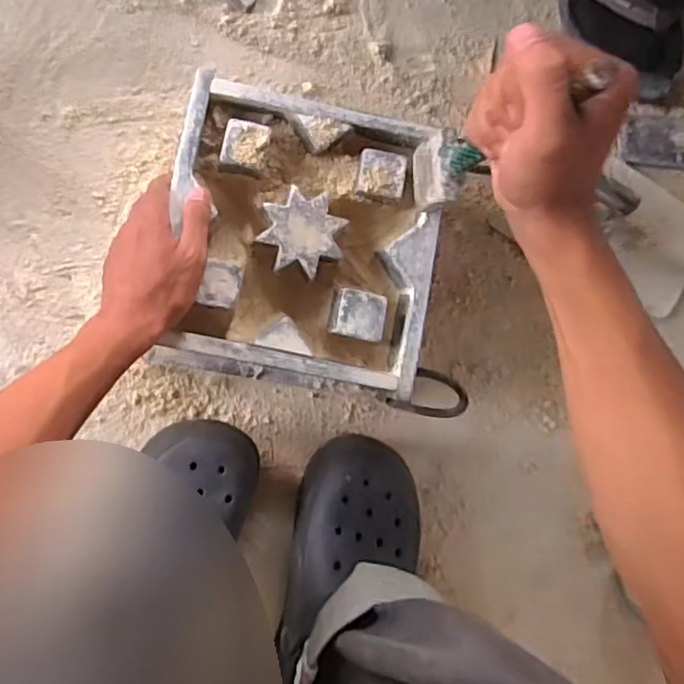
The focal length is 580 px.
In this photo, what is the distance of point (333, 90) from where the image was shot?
611 mm

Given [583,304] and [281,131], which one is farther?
[281,131]

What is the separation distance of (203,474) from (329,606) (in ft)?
0.484

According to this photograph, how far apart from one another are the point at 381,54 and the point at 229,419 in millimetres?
426

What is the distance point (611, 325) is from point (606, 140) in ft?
0.318

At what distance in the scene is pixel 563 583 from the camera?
70.7cm

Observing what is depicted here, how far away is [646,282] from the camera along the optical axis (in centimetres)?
70.6

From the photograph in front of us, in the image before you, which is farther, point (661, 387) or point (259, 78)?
point (259, 78)

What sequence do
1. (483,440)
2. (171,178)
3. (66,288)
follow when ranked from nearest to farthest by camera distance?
(171,178)
(66,288)
(483,440)

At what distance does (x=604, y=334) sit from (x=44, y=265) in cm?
48.8

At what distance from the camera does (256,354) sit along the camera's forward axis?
473 mm

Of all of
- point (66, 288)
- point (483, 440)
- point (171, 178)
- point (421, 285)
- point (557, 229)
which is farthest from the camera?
point (483, 440)

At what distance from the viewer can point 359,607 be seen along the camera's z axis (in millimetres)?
445

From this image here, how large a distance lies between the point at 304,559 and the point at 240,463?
101 millimetres

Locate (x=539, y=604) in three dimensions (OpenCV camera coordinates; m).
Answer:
(0.194, 0.261, 0.701)

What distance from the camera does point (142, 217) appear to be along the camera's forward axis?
1.402ft

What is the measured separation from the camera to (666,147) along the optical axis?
0.687m

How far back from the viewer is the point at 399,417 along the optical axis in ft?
2.101

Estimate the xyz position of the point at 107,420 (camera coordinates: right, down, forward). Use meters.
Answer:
(-0.236, 0.075, 0.571)

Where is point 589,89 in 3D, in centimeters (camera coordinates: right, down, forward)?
(10.8, -11.4, 26.4)

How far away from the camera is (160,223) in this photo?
42.3cm

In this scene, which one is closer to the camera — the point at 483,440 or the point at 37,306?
the point at 37,306

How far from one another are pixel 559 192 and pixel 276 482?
1.350 ft
